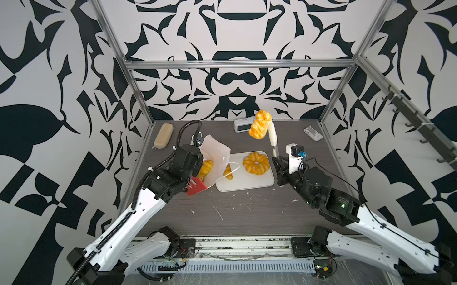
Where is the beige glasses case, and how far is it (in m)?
(165, 132), 1.118 m
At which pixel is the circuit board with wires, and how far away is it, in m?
(322, 267), 0.716 m
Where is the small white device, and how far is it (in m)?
(309, 130), 1.162 m
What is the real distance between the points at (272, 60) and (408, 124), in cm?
63.2
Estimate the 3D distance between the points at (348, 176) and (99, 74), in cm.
135.4
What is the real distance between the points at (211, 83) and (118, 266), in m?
0.915
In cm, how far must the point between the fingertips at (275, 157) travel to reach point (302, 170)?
10.6
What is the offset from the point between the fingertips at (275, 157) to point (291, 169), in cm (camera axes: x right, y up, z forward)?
2.4, -2.8, -10.4
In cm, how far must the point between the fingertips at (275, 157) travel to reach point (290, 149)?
12.1
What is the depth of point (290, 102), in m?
1.157
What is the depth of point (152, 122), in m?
1.258
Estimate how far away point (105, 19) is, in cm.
78.5
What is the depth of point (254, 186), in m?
0.920
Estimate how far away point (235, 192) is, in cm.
90.3
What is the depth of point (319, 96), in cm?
113.1
